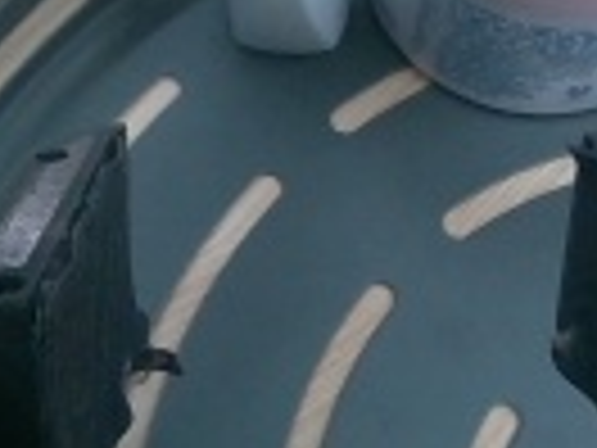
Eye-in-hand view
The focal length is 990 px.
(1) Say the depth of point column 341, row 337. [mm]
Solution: 239 millimeters
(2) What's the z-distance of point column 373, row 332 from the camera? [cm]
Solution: 24.0 centimeters
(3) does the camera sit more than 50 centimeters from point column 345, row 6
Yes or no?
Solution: no
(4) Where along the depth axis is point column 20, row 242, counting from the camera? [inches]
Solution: 3.2 inches
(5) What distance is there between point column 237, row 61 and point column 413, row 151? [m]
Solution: 0.054 meters
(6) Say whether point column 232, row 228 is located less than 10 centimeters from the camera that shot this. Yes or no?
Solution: no
